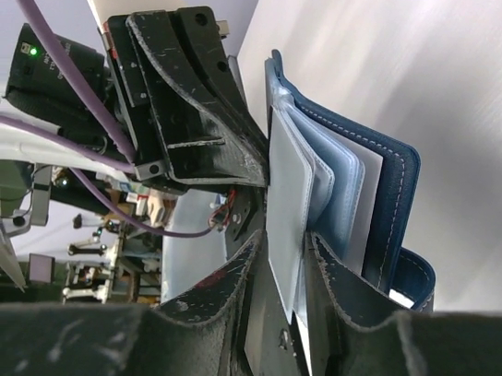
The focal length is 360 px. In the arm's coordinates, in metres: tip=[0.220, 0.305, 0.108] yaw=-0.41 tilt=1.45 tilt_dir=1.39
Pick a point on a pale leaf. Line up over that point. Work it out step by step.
Pale leaf: at (293, 194)
Going straight down, the gripper lands at: (295, 238)
Offset right in the image ≈ 0.014 m
Offset up in the image ≈ 0.013 m
Image right, in the arm's axes = (cos(yaw), sin(yaw)) = (cos(-0.41), sin(-0.41)) = (0.917, -0.399)
Image up, in the arm's axes = (-sin(yaw), cos(yaw)) = (0.399, 0.917)
Move = offset right × image right + offset up × image up = 0.014 × (0.917, -0.399) + 0.013 × (0.399, 0.917) = (0.018, 0.006) m
New position = tip + move = (0.220, 0.305) + (0.018, 0.006) = (0.238, 0.311) m
Length of the move = √(0.018² + 0.006²) = 0.019 m
Already lined up (within 0.02 m)? 0.019 < 0.02, so yes
